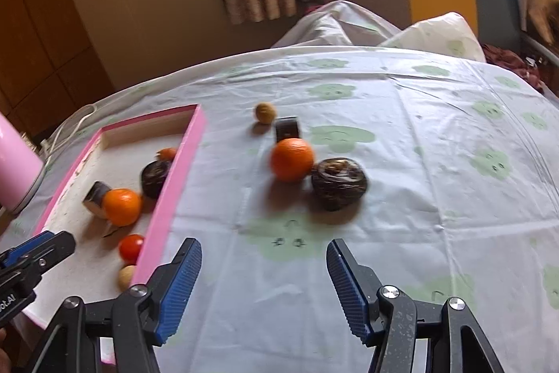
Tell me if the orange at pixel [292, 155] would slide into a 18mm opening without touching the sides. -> no
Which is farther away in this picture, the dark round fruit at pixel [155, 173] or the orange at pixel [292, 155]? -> The dark round fruit, by depth.
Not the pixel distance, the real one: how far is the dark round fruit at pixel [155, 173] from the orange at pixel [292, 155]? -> Approximately 135mm.
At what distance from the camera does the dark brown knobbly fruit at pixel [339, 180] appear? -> 179mm.
